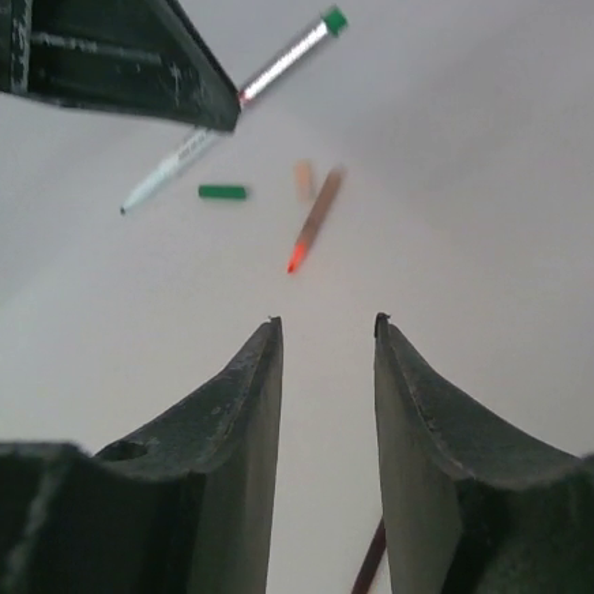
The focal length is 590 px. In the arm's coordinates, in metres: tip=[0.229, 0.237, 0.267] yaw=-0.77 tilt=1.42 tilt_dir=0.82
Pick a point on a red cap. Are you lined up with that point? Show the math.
Red cap: pixel (305, 179)
Spot straight below the gripper: (380, 499)
Gap right in the image: about -0.055 m
Gap up in the image: about 0.265 m
Image right, in the arm's axes = (cos(yaw), sin(yaw)) = (cos(-0.77), sin(-0.77)) = (0.718, -0.696)
Image up, in the arm's axes = (-sin(yaw), cos(yaw)) = (0.696, 0.718)
Move = gap right * image right + gap up * image up = -0.055 * (0.718, -0.696) + 0.265 * (0.696, 0.718) = (0.145, 0.229) m
Goal = tip + move = (0.229, 0.237) + (0.145, 0.229) = (0.374, 0.466) m
Distance to move = sqrt(0.145^2 + 0.229^2) = 0.271 m
Lined up (within 0.02 m)? 0.271 >= 0.02, so no
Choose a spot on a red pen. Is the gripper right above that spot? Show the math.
Red pen: pixel (315, 220)
Spot straight below the gripper: (380, 499)
Gap right in the image: about -0.045 m
Gap up in the image: about 0.219 m
Image right, in the arm's axes = (cos(yaw), sin(yaw)) = (cos(-0.77), sin(-0.77)) = (0.718, -0.696)
Image up, in the arm's axes = (-sin(yaw), cos(yaw)) = (0.696, 0.718)
Move = gap right * image right + gap up * image up = -0.045 * (0.718, -0.696) + 0.219 * (0.696, 0.718) = (0.120, 0.189) m
Goal = tip + move = (0.229, 0.237) + (0.120, 0.189) = (0.349, 0.426) m
Distance to move = sqrt(0.120^2 + 0.189^2) = 0.224 m
Lined up (within 0.02 m)? 0.224 >= 0.02, so no
